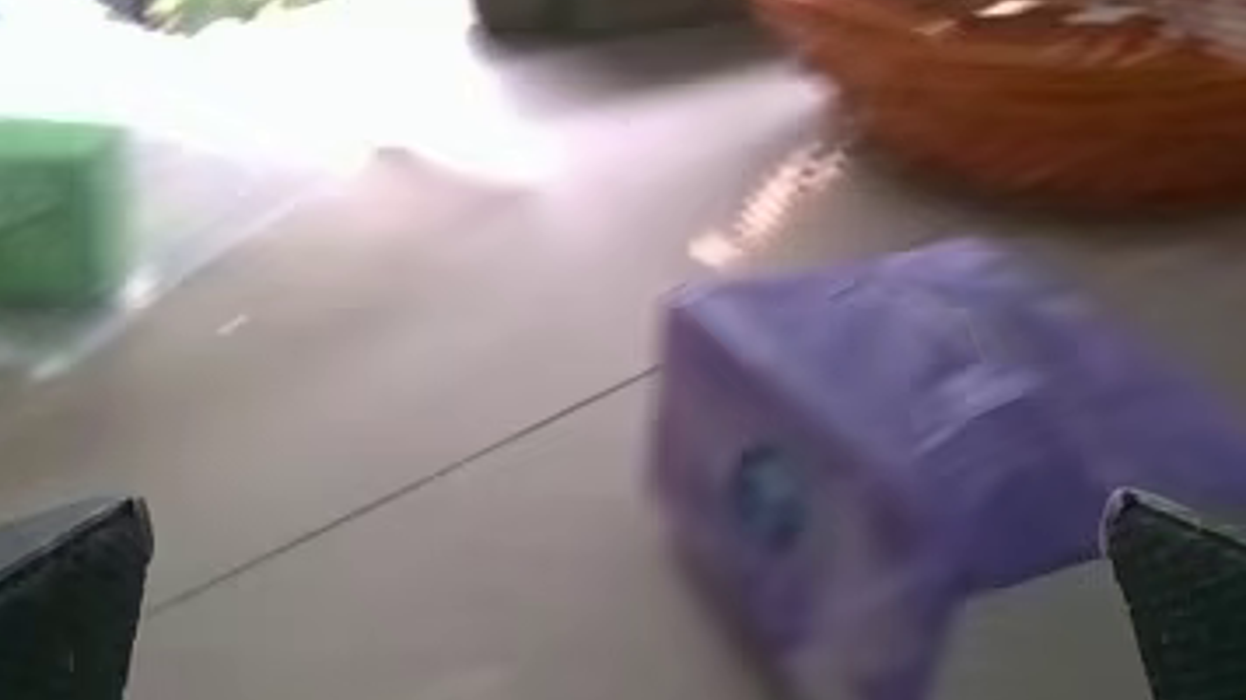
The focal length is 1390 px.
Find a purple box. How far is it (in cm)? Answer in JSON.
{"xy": [894, 442], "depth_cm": 25.1}
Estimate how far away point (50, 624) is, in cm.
8.1
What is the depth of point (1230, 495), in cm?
23.1
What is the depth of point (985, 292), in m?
0.301
